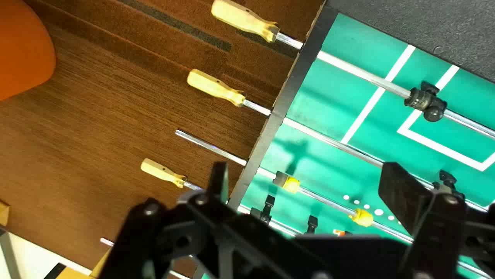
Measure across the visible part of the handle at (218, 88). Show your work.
Real size ≈ 12.5 cm
Edges: (188, 75), (244, 100)
Size in the image = √((244 − 188)² + (100 − 75)²) = 61 px
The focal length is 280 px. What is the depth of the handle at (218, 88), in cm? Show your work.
Distance from the camera = focal length × real size ÷ size in the image = 280 × 12.5 ÷ 61 = 57.4 cm
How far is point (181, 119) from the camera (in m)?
1.69
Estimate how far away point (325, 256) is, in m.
0.09
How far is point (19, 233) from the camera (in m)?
2.84
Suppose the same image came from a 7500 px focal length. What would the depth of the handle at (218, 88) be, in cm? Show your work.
Distance from the camera = focal length × real size ÷ size in the image = 7500 × 12.5 ÷ 61 = 1536.9 cm
